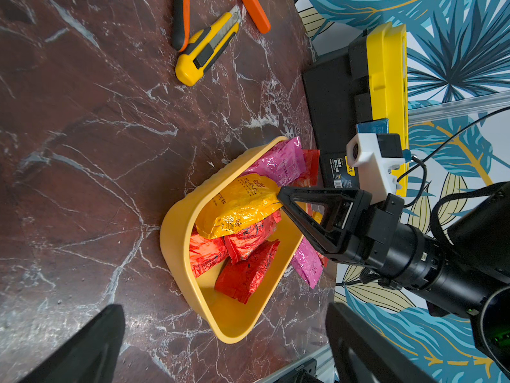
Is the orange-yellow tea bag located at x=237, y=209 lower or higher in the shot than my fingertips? In the shot, the orange-yellow tea bag located at x=237, y=209 appears higher than the fingertips.
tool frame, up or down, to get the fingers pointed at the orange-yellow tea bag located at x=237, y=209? Move down.
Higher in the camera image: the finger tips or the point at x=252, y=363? The finger tips are higher in the camera image.
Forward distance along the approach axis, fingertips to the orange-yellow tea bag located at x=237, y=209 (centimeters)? About 13.4cm.
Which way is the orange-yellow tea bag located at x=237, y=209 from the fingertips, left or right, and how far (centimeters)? I'd say 1.4cm to the right.
